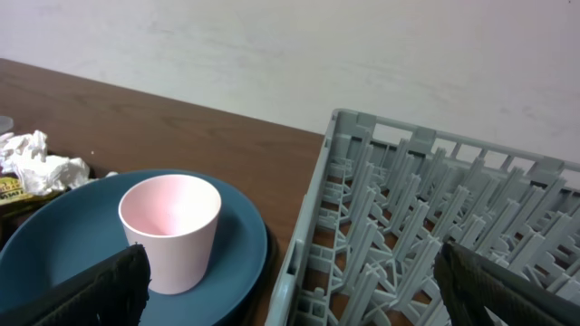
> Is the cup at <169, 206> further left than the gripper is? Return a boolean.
true
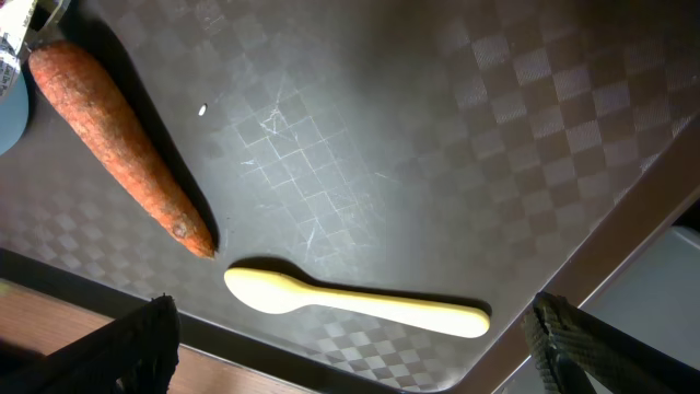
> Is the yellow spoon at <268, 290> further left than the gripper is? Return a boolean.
true
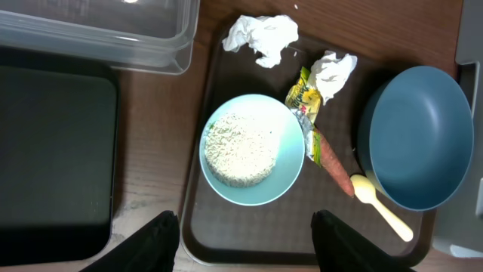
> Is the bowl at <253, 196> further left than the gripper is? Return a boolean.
false
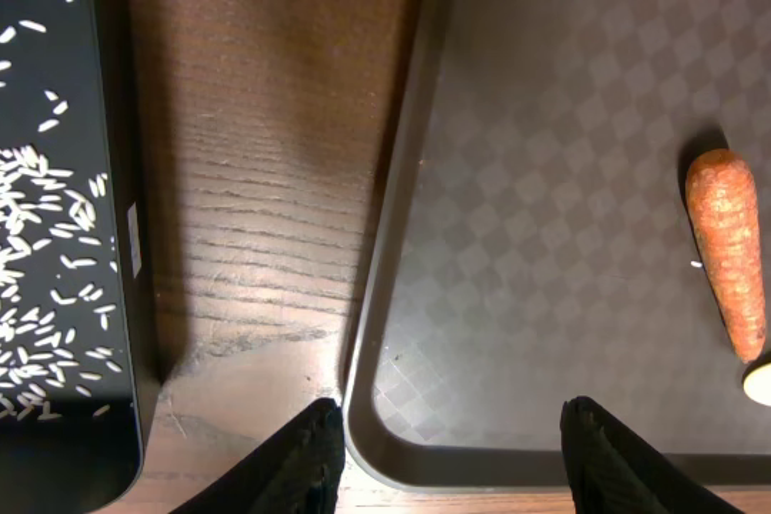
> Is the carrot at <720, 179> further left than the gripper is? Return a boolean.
false
